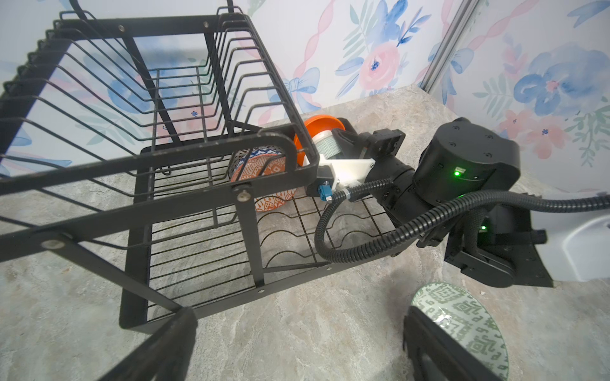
farther target (the surface at <343, 132>, the dish rack seen at <158, 161>)	the surface at <343, 132>
farther target (the surface at <449, 99>, the surface at <457, 322>)	the surface at <449, 99>
farther target (the surface at <471, 111>, the surface at <485, 268>)	the surface at <471, 111>
spatial distance the dish rack seen at <158, 161> to the surface at <457, 322>	0.406 meters
